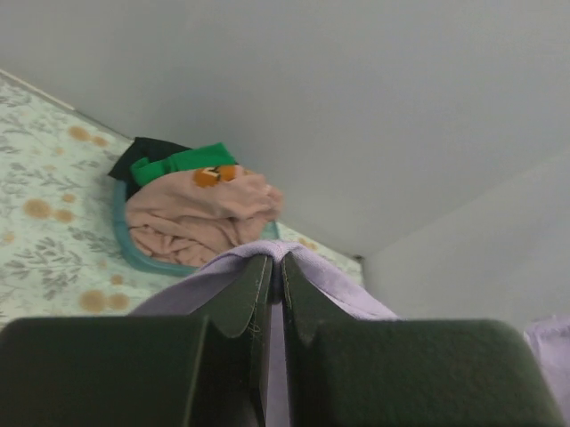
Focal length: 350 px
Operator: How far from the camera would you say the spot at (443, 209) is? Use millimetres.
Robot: 982 mm.
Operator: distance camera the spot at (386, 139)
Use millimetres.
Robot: 802 mm.
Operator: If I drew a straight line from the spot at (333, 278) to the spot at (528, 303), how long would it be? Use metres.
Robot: 0.785 m.
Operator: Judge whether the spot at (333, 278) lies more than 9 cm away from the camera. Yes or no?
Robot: Yes.
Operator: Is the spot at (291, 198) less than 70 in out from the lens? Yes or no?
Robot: Yes.
